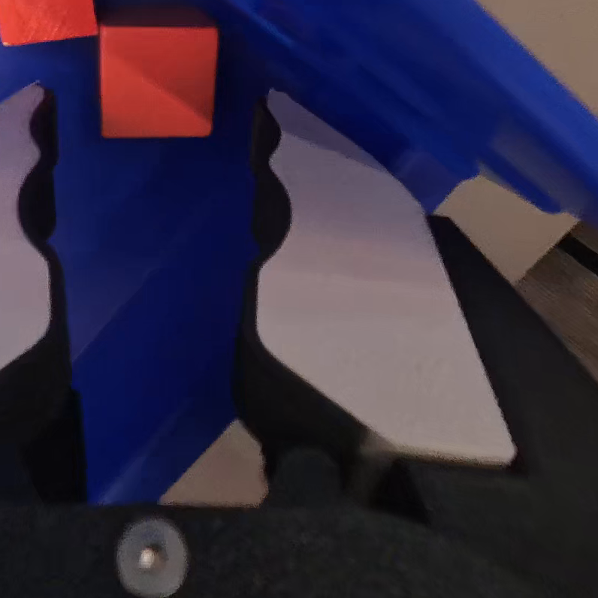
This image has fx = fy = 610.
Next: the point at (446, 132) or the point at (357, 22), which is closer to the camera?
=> The point at (357, 22).
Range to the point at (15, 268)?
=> 7.6 cm.
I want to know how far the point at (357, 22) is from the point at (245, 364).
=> 4.4 cm.
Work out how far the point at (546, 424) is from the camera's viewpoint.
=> 7.7 cm.
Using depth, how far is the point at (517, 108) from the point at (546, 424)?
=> 3.4 cm.
